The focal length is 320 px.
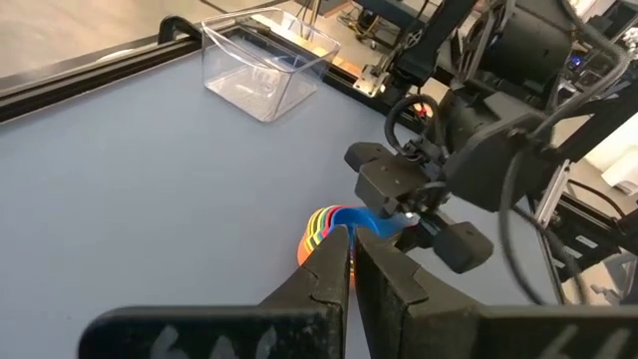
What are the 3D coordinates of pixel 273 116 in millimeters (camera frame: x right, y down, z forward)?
(-75, -103, 503)

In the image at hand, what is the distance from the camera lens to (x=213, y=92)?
0.510 m

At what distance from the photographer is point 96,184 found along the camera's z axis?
1.071ft

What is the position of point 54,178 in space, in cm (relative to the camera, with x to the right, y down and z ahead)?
(-26.3, -0.4, 31.5)

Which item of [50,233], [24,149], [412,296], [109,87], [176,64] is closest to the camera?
[412,296]

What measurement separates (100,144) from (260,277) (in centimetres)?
23.9

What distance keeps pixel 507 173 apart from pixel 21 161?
0.434 metres

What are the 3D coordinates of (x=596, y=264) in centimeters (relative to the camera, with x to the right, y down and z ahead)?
(61.5, 18.4, 71.4)

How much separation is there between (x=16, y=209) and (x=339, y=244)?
0.337 meters

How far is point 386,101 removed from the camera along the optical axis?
685mm

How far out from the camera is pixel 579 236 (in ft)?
2.280

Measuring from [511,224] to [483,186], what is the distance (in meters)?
0.426

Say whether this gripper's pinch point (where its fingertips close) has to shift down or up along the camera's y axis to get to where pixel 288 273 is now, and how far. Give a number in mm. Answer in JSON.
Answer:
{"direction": "down", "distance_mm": 77}

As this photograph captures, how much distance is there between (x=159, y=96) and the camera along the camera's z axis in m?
0.456

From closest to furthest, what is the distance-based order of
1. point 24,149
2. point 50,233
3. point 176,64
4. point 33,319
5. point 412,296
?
1. point 412,296
2. point 33,319
3. point 50,233
4. point 24,149
5. point 176,64

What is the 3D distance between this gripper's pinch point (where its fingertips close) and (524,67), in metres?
0.210

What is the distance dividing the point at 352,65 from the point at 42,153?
634 millimetres

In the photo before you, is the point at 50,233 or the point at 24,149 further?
the point at 24,149

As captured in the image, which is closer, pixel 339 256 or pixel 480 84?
pixel 339 256

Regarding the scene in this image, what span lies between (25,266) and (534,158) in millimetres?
392

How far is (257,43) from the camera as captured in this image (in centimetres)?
69.0

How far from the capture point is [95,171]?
33.8 cm

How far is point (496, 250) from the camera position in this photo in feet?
1.668

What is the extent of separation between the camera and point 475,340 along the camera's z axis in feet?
0.121

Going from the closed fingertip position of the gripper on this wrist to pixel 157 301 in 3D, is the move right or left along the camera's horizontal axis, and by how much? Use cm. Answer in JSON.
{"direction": "left", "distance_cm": 15.1}

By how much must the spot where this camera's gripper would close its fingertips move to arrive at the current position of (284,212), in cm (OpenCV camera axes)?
(-5.5, 1.8, 28.6)
